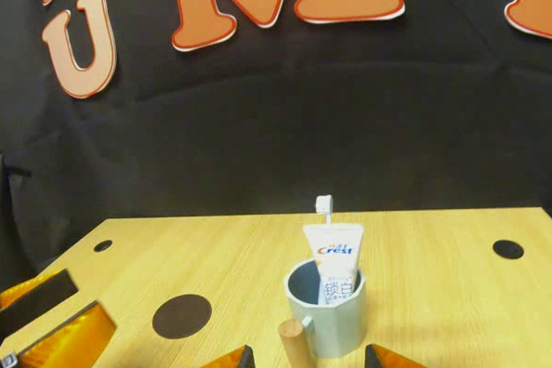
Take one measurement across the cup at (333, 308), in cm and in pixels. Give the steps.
Actual span ~ 6.2 cm
Endpoints: (291, 308), (362, 309)
Apparent span = sqrt((362 - 291)**2 + (309 - 308)**2) = 71 px
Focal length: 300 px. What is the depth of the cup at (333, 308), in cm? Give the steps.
Distance from the camera = focal length * actual span / apparent span = 300 * 6.2 / 71 = 26.2 cm
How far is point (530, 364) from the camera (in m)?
0.205
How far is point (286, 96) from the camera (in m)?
0.402
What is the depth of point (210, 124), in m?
0.458
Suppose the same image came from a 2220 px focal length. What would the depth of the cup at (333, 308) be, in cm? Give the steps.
Distance from the camera = focal length * actual span / apparent span = 2220 * 6.2 / 71 = 193.9 cm
